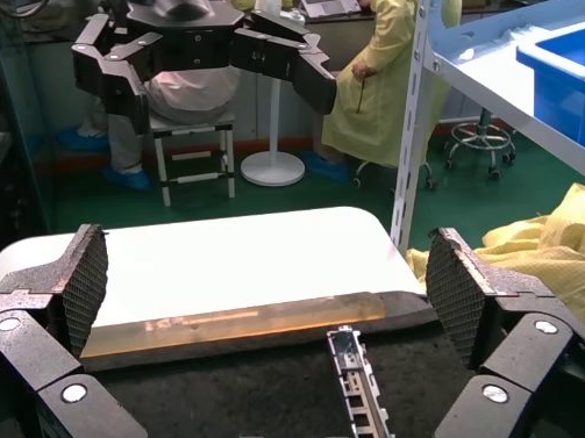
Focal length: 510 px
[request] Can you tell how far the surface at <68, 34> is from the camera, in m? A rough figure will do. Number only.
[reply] 2.1
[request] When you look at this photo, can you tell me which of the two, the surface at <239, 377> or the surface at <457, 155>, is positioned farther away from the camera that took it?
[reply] surface at <457, 155>
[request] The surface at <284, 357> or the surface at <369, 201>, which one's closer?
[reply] surface at <284, 357>
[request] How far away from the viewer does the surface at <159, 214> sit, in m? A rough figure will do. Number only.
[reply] 2.1
